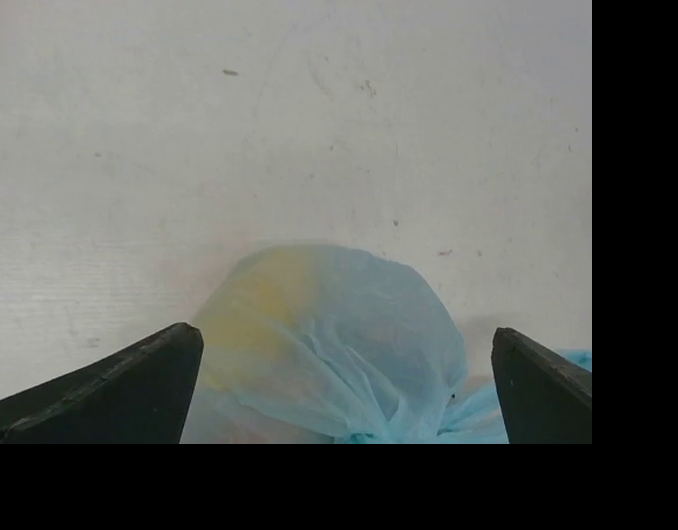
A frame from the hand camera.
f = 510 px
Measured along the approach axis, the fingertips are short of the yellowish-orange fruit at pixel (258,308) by 4.1 in.
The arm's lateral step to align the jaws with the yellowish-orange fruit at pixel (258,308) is 2.4 in to the left.
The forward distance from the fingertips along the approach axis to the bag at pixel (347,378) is 2.4 in.
